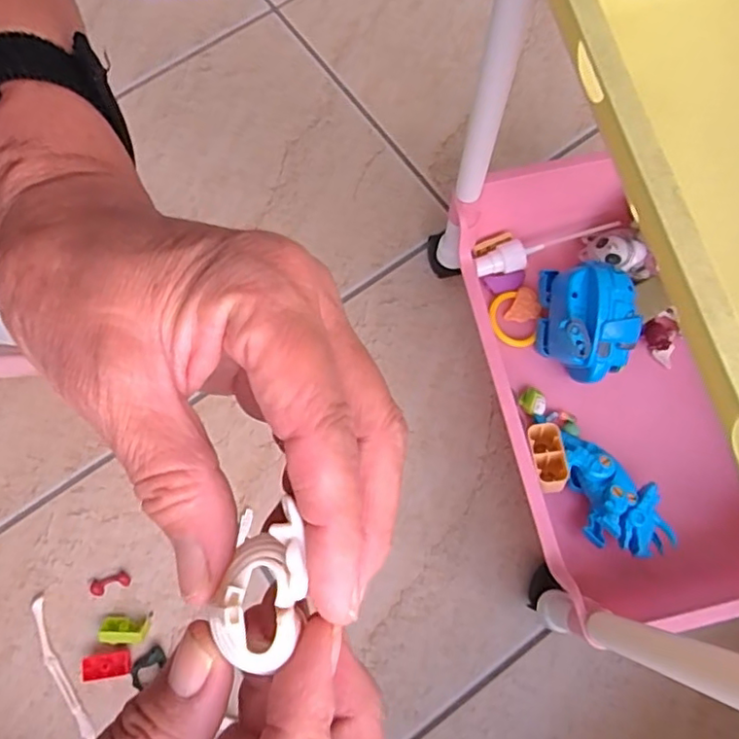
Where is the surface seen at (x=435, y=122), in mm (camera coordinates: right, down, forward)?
(61, -232, 564)

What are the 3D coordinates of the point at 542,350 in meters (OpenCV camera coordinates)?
(0.127, -0.014, 0.443)

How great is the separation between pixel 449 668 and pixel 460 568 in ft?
0.23

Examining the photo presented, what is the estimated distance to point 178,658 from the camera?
148 millimetres

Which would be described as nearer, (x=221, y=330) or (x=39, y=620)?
(x=221, y=330)

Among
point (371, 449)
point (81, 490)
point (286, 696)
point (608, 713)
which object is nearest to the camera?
point (286, 696)

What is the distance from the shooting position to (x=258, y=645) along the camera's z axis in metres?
0.14

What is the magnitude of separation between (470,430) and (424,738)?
0.736 ft

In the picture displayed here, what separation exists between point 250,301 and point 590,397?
1.172 feet

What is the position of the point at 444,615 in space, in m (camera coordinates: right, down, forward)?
(0.056, 0.184, 0.451)

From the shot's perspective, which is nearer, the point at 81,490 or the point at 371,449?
the point at 371,449

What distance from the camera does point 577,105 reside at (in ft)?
1.84

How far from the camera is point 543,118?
0.56 metres

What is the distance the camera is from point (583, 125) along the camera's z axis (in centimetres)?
55.0

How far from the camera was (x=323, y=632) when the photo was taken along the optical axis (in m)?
0.15

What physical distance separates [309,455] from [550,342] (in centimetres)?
33.1

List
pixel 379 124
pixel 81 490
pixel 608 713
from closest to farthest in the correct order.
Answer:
pixel 608 713, pixel 81 490, pixel 379 124

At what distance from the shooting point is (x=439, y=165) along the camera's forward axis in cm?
55.0

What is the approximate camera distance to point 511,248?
1.447 feet

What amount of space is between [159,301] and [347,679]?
0.355 feet

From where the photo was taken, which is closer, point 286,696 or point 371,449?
point 286,696

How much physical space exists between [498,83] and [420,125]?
0.27 meters

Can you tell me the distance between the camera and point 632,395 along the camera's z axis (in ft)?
1.45
